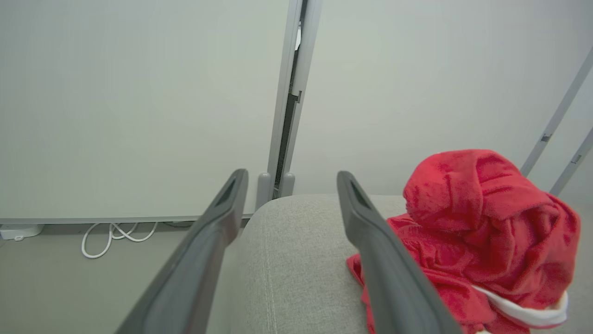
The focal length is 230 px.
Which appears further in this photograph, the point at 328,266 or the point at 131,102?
the point at 131,102

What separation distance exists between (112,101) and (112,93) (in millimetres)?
18

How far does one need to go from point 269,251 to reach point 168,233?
58.0 cm

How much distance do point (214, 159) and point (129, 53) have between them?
0.317 m

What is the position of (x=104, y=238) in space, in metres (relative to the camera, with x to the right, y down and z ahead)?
(-0.587, 0.225, 0.680)

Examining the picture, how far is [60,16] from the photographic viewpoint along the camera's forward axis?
1.392 feet

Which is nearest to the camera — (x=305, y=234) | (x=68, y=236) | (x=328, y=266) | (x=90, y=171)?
(x=328, y=266)

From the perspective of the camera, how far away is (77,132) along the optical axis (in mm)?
531

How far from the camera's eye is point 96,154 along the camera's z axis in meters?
0.566

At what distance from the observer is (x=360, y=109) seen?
2.253ft

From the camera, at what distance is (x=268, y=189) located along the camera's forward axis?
0.746 meters

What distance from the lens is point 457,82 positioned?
0.712 meters

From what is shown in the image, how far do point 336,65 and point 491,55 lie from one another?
20.92 inches

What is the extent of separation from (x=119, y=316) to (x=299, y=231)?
50.8 cm

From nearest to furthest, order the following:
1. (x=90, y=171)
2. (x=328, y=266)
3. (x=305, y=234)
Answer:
(x=328, y=266) → (x=305, y=234) → (x=90, y=171)

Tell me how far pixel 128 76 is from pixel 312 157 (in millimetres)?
525

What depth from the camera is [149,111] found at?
1.808 ft

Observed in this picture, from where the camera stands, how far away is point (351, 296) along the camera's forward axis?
24.8 centimetres

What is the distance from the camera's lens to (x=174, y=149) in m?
0.612

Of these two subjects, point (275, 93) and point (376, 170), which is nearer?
point (275, 93)

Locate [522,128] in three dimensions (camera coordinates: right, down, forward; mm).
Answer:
(941, -154, 886)

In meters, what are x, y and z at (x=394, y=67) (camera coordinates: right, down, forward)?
(0.289, -0.284, 0.643)

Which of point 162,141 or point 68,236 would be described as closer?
point 162,141
